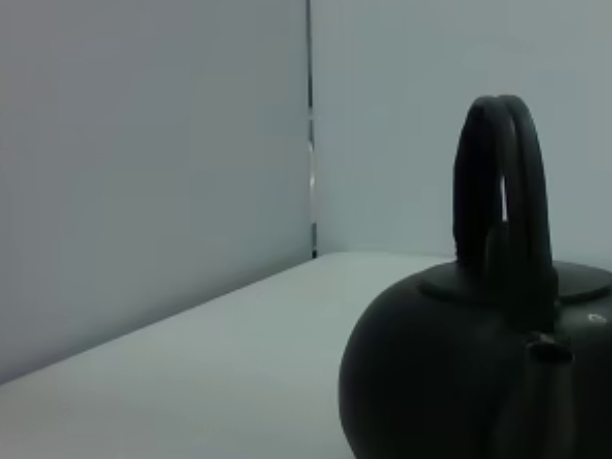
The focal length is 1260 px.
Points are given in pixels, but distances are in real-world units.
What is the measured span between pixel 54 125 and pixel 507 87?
35.2 centimetres

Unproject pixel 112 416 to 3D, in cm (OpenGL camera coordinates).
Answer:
(-9.4, -9.1, -60.8)

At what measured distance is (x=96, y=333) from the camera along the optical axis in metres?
0.743

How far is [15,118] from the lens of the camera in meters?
0.671

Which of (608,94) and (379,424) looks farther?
(608,94)

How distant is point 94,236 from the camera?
0.735 meters

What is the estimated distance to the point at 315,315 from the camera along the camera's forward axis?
794mm

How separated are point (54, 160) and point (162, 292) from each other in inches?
5.38

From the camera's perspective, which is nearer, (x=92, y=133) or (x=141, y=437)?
(x=141, y=437)

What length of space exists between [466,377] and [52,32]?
0.371 meters

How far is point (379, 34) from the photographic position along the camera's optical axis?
94.1 centimetres

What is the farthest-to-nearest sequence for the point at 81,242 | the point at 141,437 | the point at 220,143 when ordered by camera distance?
1. the point at 220,143
2. the point at 81,242
3. the point at 141,437

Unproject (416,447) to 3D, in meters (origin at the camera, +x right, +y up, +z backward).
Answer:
(0.038, -0.076, -0.434)

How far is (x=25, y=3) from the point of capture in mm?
673

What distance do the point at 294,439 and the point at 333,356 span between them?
0.448 ft

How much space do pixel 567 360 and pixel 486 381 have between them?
4.9 cm

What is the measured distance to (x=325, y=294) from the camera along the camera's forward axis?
2.789 feet

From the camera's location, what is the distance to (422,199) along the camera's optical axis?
3.115ft

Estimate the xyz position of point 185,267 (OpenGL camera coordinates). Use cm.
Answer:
(-7.9, -2.5, -82.5)

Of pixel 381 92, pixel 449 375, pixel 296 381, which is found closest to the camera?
pixel 449 375

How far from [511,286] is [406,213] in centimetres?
53.8

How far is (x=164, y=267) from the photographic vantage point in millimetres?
803

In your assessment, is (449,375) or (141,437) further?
(141,437)
